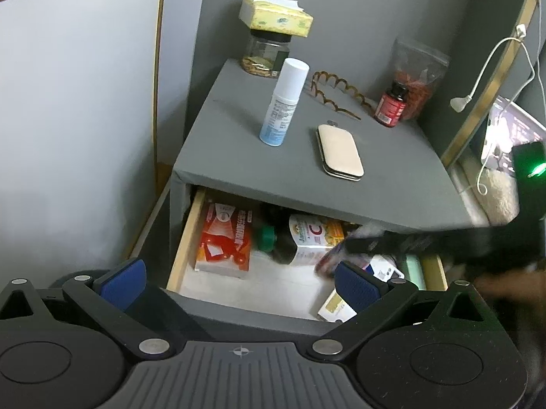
Q: If I add a logo on one half, which half keeps it off the red pill bottle near 392,104, left or right?
A: left
Q: To guard the green cap near 266,238 against a sideways collision with the red pill bottle near 392,104, on which side of the green cap near 266,238 should a bumper go, left or right?
A: right
